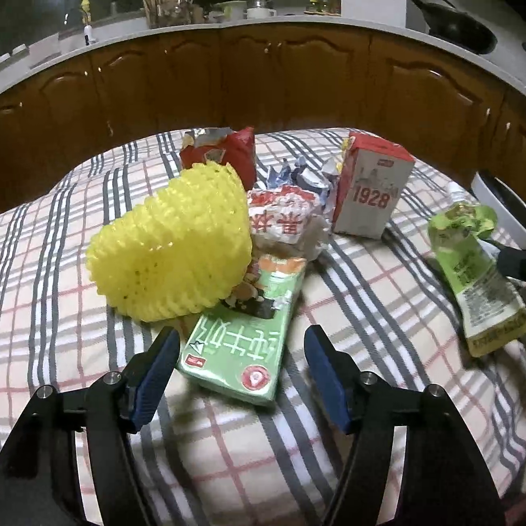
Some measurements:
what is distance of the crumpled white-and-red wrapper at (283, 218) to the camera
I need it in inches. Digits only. 5.5
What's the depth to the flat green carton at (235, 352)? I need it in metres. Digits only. 0.113
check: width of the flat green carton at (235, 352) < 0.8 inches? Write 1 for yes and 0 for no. 0
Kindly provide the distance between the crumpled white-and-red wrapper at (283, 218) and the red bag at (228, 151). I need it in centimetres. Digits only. 6.5
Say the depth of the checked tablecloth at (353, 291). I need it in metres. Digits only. 0.166
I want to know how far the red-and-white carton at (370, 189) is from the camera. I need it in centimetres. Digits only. 16.5
